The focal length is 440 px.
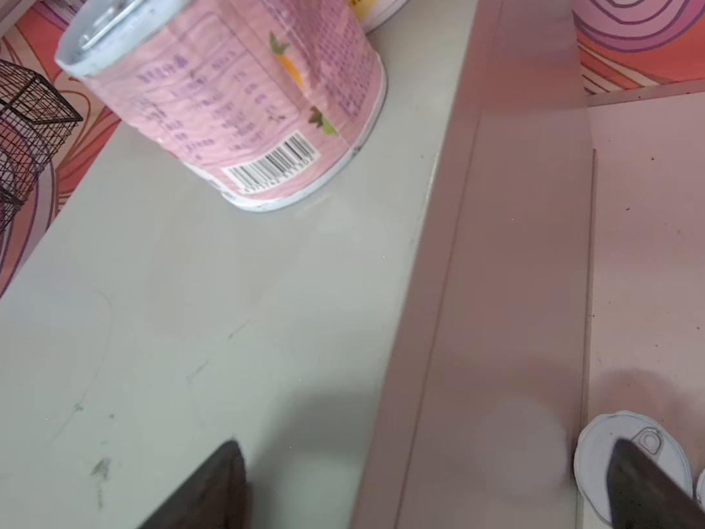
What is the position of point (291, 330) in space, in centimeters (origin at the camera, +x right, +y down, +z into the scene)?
(-1.5, 1.6, 12.3)

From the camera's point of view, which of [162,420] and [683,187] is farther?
[683,187]

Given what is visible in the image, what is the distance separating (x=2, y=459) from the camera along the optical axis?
0.550 ft

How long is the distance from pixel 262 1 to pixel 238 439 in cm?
10.1

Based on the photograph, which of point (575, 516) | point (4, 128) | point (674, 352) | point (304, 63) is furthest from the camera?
point (4, 128)

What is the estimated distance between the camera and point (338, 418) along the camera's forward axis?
103mm

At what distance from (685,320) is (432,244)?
37.2cm

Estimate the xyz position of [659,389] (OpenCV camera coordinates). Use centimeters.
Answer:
(26.5, 10.1, 35.1)

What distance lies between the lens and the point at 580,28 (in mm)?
464

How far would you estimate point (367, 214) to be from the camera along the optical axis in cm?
12.6

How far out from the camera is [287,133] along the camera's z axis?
12.8 cm

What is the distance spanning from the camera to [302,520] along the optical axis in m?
0.098

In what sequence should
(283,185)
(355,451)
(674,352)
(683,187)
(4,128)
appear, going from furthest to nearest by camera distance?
(4,128)
(683,187)
(674,352)
(283,185)
(355,451)

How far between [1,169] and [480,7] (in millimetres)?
718

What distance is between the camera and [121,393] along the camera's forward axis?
15.0 centimetres

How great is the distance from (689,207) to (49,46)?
0.883m

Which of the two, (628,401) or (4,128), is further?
(4,128)

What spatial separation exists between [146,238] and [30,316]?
62mm

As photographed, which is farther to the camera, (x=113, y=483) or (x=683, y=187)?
(x=683, y=187)

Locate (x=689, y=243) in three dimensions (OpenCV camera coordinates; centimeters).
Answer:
(32.8, -1.8, 38.0)

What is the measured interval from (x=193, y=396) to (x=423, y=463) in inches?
2.56

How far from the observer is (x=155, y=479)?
0.126 meters

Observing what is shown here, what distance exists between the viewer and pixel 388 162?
13.2 centimetres
